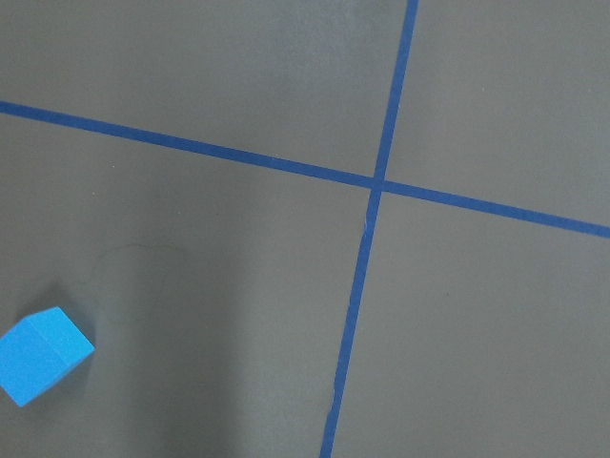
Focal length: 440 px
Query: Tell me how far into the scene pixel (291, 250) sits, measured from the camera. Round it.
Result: 15 in
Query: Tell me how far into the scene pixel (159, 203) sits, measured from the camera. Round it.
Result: 15 in
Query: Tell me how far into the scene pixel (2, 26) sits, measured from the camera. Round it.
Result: 15 in
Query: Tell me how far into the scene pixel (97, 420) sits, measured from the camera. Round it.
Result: 15 in
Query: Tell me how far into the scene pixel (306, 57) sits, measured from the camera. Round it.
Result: 15 in
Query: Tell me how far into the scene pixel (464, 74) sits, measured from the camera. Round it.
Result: 16 in
